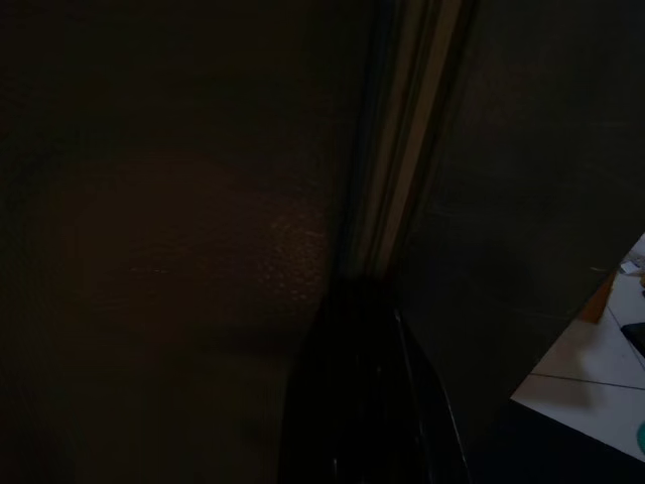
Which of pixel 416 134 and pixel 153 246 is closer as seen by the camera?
pixel 416 134

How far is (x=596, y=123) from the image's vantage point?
80 millimetres

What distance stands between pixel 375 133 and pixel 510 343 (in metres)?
0.071

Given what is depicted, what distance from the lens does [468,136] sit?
0.082m

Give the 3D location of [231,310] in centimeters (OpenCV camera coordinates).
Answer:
(-2.5, 1.7, 10.3)

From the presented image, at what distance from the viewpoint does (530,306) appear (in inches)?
4.02

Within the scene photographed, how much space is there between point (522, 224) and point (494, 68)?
0.034 metres

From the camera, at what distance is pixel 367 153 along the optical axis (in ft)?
0.250

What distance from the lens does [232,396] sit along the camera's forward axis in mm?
116

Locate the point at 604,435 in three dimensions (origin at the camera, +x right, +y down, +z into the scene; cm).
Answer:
(58.4, 40.6, 85.3)

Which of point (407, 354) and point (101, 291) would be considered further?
point (101, 291)

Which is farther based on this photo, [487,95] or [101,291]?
[101,291]

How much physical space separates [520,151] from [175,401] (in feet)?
0.368

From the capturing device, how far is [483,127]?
79mm

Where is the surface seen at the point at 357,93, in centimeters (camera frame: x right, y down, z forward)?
(0.5, -2.8, 7.4)

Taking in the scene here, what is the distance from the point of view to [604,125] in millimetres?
80

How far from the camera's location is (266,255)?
0.095 m

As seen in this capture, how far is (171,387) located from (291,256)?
0.057 meters

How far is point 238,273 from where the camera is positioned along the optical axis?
0.098 metres

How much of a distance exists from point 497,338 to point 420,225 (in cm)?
4.1
